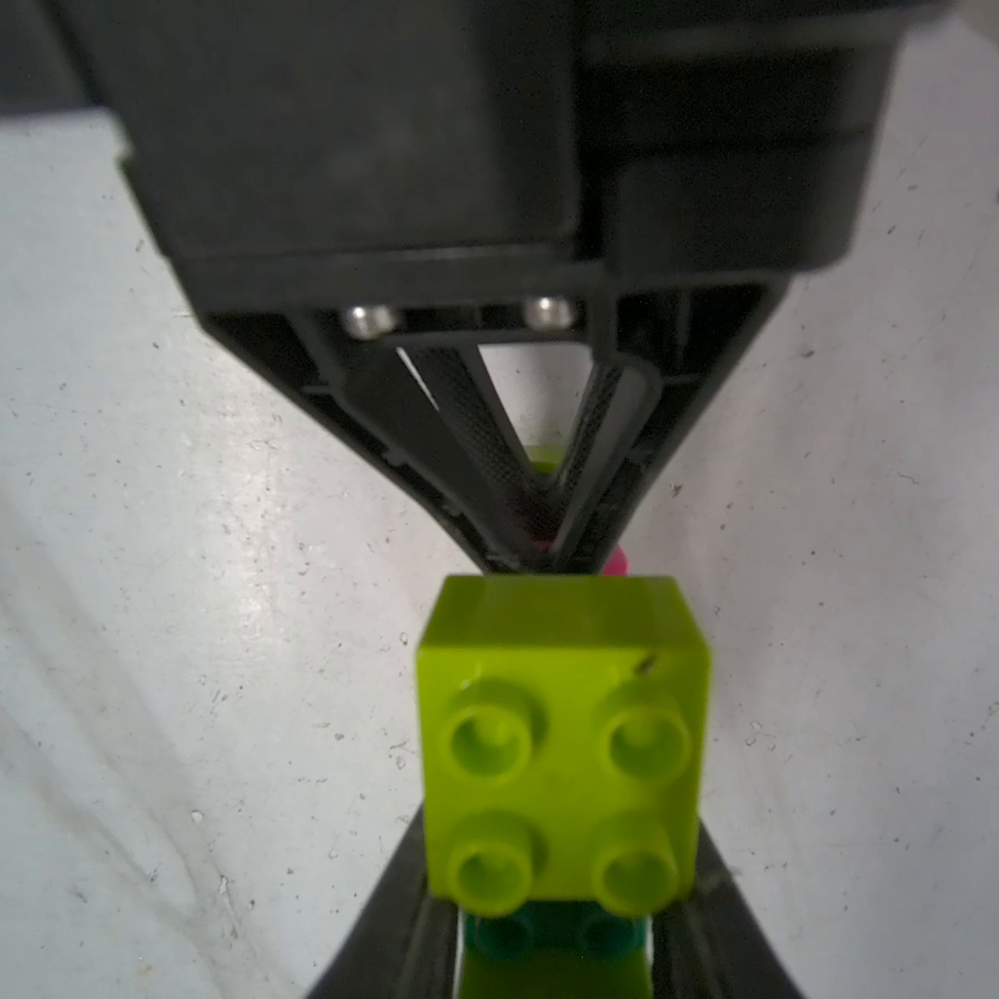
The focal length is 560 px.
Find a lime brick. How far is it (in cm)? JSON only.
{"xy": [560, 663], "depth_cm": 6.2}
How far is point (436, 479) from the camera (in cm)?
8.8
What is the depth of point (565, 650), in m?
0.06
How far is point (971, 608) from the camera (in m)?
0.18
